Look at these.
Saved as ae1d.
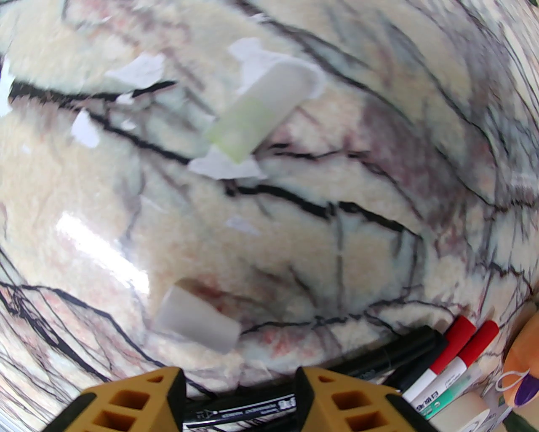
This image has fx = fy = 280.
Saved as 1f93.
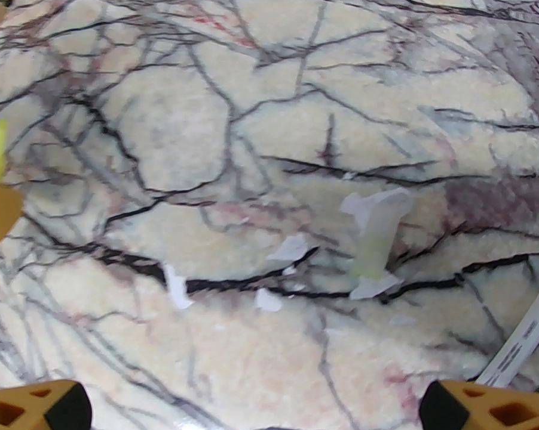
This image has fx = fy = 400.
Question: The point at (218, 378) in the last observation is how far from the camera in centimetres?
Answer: The point at (218, 378) in the last observation sits about 20.8 centimetres away.

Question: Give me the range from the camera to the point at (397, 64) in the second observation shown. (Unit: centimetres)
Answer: I'd estimate 21.5 centimetres.

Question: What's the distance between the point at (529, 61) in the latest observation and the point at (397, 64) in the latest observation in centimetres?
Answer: Somewhere around 8.5 centimetres.

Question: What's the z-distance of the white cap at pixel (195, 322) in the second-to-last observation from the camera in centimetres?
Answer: I'd estimate 10.7 centimetres.

